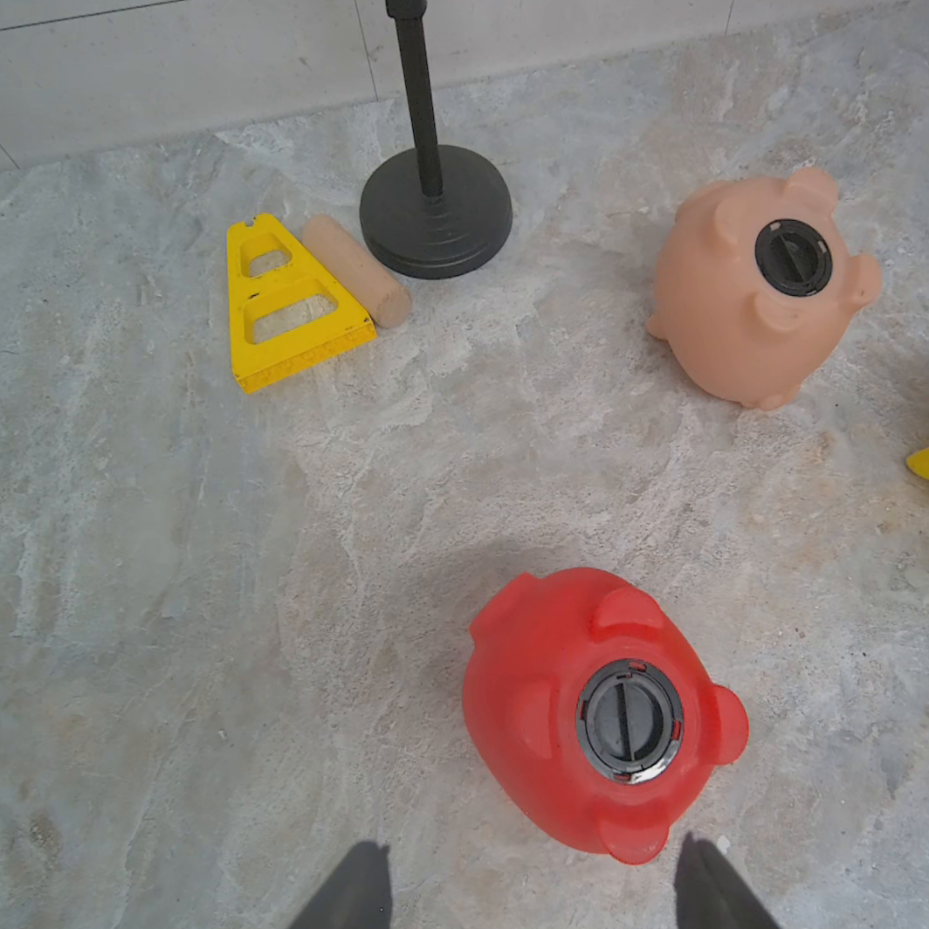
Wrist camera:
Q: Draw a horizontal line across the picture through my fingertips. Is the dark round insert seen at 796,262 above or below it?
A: In the picture, the dark round insert seen at 796,262 is above the fingertips.
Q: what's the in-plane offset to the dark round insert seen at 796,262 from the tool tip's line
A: Relative to where the gripper currently aims, the dark round insert seen at 796,262 lies 0.140 m right and 0.065 m up.
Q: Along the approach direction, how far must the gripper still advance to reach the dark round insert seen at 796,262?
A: In the pointing direction, the distance still to close between the jaws and the dark round insert seen at 796,262 is 0.277 m.
